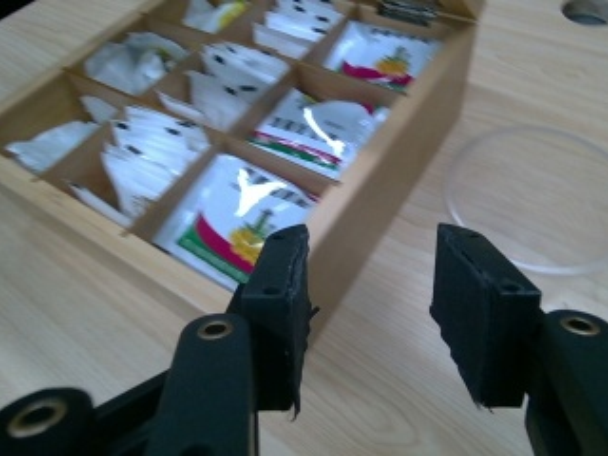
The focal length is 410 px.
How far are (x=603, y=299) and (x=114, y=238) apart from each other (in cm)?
25.2

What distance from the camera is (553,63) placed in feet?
1.056

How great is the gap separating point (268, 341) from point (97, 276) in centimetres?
23.6

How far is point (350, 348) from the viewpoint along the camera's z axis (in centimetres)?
22.2

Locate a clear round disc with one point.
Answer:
[544,200]

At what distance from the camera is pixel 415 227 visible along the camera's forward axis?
0.844 feet

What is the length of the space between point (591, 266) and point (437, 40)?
162mm

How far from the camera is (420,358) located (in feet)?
0.699

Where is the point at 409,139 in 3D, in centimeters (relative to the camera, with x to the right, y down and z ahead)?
(5.8, -4.8, 22.2)

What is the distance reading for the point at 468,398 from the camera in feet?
0.651

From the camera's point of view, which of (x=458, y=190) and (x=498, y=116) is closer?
(x=458, y=190)

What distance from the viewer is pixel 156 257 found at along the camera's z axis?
0.182 metres

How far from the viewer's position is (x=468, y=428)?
192 mm

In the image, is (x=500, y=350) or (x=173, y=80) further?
(x=173, y=80)

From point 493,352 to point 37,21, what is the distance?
1.886 ft

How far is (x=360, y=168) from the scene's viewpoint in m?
0.194

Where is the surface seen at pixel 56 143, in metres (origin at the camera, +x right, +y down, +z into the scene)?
(-0.155, -0.053, 0.271)

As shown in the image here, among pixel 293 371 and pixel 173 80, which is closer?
pixel 293 371
